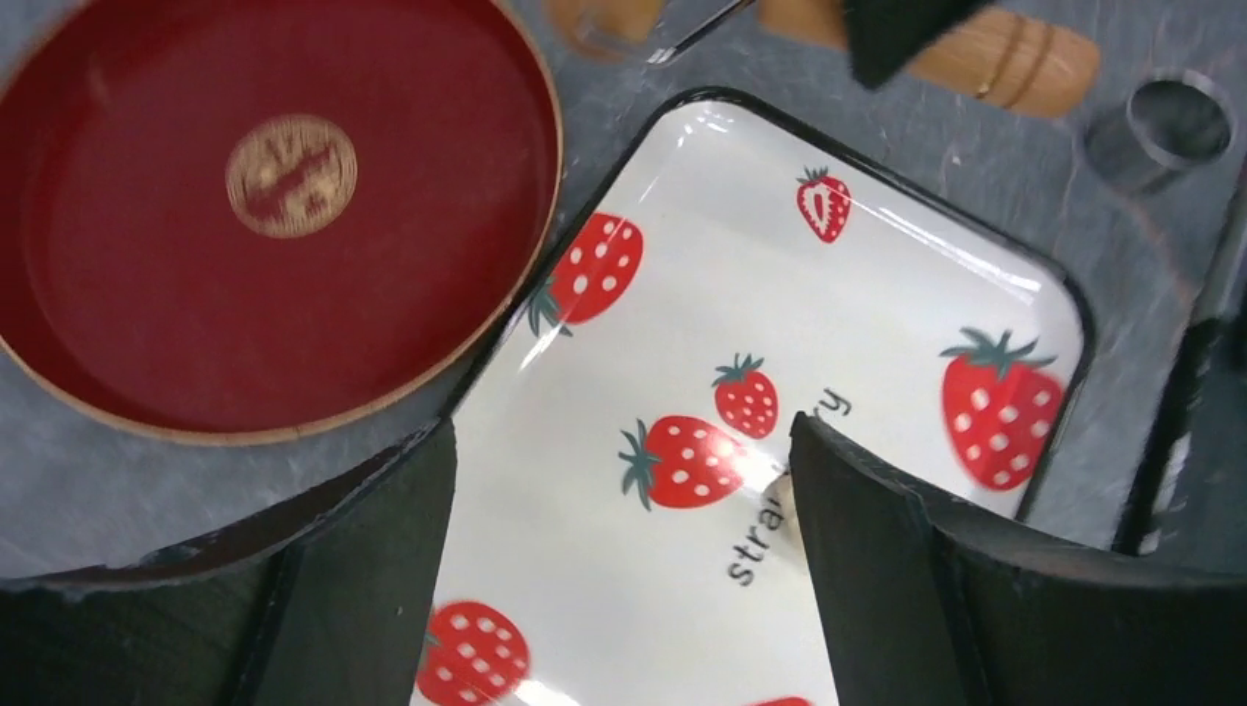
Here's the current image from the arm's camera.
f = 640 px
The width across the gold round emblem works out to 0.071 meters.
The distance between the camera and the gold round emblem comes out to 0.353 meters.
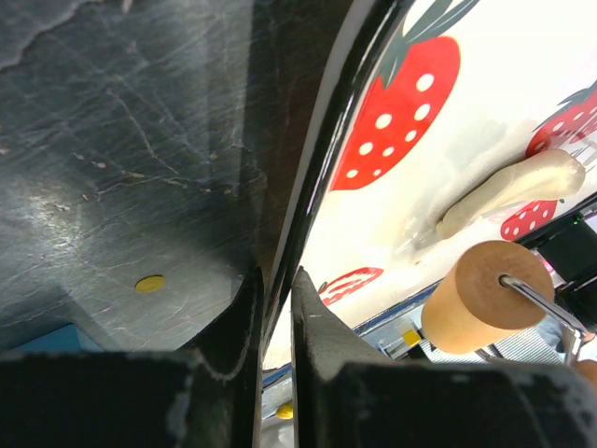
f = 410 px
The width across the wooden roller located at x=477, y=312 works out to 0.041 meters.
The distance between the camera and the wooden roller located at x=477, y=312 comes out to 0.175 meters.
